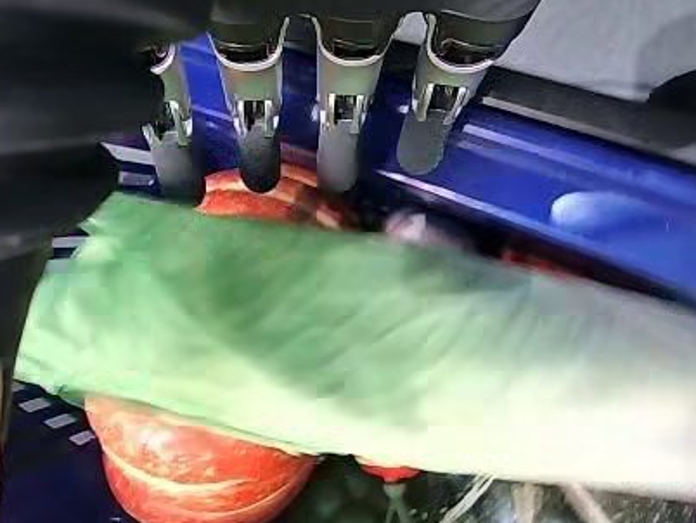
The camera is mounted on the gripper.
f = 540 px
[request] The surface at (496,510) is how far from the camera? Round it.
[reply] 34 cm.
[request] How far is the surface at (496,510) away from the surface at (347,141)? Round it.
[reply] Just about 28 cm.
[request] how far the surface at (336,118) from the surface at (35,28)
Round it.
[reply] Close to 10 cm.
[request] Estimate depth: the surface at (35,28). Round it.
[reply] About 4 cm.
[request] Could you work out the distance between the surface at (324,490) and the surface at (96,56)? Round it.
[reply] Looks like 31 cm.
[request] Is the surface at (336,118) in front of the surface at (511,499), as seen from the camera?
[reply] Yes.
[request] Work out which of the surface at (324,490) and the surface at (347,141) is closer to the camera.
[reply] It's the surface at (347,141).
